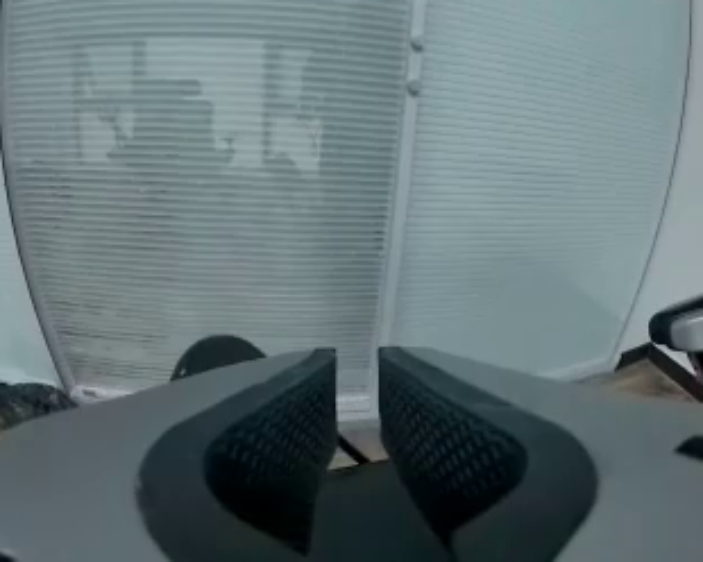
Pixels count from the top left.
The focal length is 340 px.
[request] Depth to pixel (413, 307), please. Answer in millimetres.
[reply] About 1075 mm.
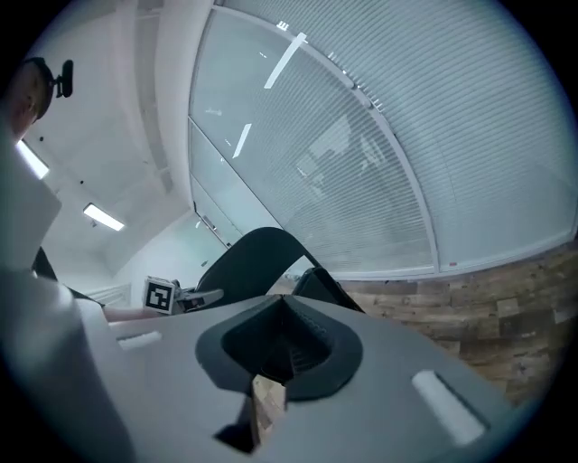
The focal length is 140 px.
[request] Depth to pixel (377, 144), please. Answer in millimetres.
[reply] About 510 mm.
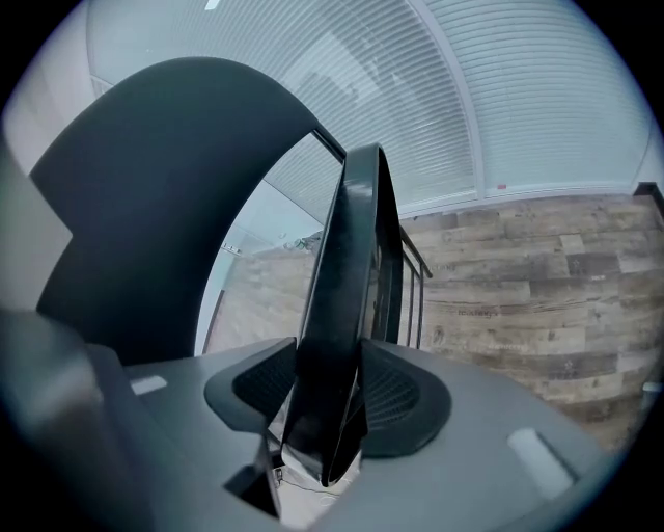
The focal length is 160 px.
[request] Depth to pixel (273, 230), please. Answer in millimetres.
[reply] About 1677 mm.
